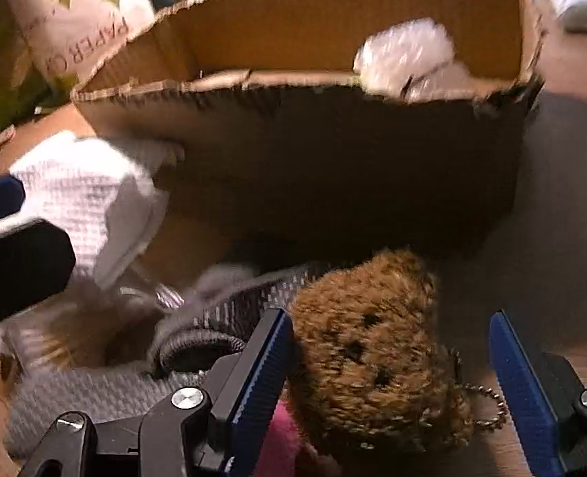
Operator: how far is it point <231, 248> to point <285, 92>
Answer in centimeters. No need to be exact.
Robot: 8 cm.
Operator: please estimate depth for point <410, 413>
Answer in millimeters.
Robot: 102 mm.
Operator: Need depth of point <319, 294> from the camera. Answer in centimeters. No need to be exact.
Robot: 13 cm.
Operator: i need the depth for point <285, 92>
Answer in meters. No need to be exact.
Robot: 0.15 m.
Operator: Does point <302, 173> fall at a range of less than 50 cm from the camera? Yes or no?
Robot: Yes.
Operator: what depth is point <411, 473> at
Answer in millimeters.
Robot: 119 mm.
